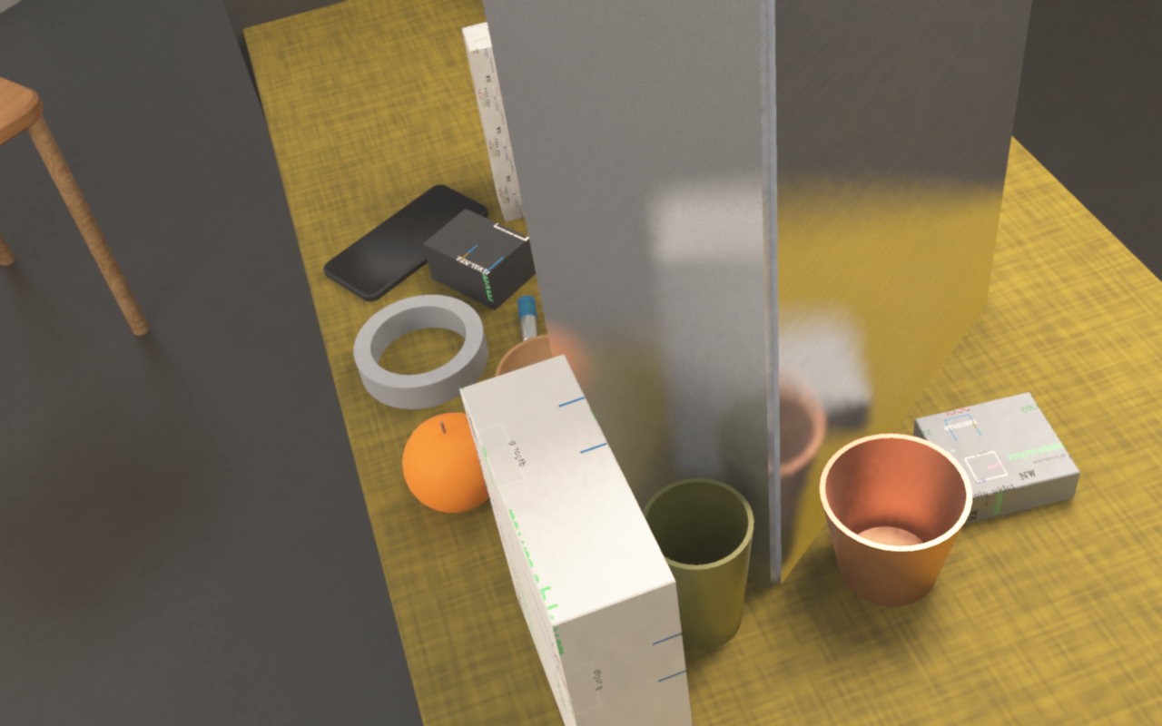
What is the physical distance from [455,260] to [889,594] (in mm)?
441

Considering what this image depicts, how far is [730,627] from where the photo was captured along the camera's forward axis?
2.560 feet

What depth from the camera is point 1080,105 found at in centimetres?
225.2

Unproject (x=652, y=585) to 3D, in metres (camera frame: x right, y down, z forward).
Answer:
(0.033, 0.104, 0.586)

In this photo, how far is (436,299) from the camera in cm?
101.5

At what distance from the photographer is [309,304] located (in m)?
2.129

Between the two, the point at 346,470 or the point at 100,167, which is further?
the point at 100,167

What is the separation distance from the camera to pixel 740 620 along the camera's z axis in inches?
31.18

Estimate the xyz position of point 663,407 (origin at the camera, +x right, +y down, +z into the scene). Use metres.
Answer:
(0.049, 0.026, 0.757)

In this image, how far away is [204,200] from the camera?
2.372 m

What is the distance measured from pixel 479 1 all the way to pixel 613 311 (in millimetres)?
766

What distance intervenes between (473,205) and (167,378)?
109.9 cm

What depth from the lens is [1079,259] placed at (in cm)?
99.3

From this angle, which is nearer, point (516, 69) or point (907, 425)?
point (516, 69)

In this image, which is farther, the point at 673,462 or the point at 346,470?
the point at 346,470

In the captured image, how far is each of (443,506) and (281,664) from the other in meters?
0.882

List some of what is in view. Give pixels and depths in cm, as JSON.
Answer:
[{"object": "battery", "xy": [527, 318], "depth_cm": 100.1}, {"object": "cup", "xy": [704, 537], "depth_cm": 78.8}]

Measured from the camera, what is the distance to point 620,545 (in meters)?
0.604
